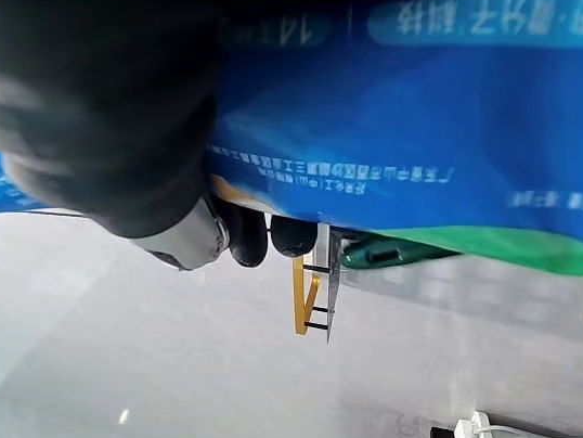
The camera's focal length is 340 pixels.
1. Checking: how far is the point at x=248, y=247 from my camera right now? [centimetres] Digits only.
14.8
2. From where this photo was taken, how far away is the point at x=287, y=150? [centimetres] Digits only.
8.1
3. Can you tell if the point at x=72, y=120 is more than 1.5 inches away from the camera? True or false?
True.
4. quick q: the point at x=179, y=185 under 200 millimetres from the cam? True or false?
True.
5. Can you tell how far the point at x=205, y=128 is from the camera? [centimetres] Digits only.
7.4
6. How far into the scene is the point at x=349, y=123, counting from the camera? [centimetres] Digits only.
7.6
